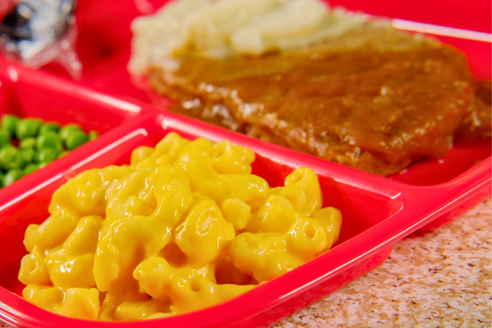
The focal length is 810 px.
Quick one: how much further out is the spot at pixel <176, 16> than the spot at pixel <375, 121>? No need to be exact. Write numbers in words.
eighty-seven millimetres
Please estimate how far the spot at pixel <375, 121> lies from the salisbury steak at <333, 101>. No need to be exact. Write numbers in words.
seventeen millimetres
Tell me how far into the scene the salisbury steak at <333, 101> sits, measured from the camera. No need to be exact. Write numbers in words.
two hundred sixty-seven millimetres
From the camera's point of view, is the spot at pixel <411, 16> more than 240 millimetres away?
yes
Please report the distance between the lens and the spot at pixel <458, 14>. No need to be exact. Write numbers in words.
three hundred forty-one millimetres
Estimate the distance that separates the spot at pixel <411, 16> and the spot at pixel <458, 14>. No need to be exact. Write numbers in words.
twenty-two millimetres
